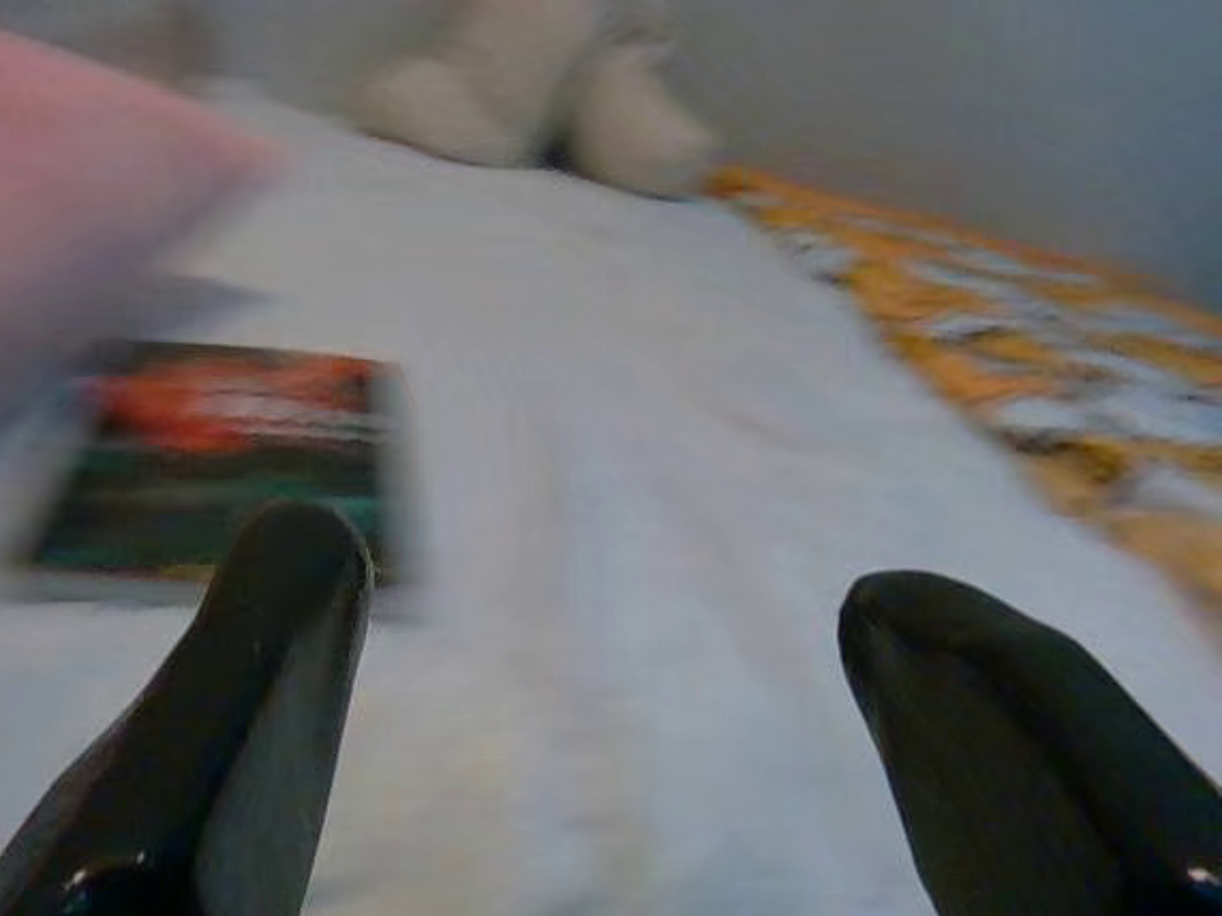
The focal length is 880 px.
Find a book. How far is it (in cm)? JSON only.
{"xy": [197, 433], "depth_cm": 37.5}
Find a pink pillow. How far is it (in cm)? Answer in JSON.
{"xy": [26, 172], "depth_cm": 32.9}
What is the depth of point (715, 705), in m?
0.321
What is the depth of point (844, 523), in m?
0.458
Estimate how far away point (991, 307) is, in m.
0.924
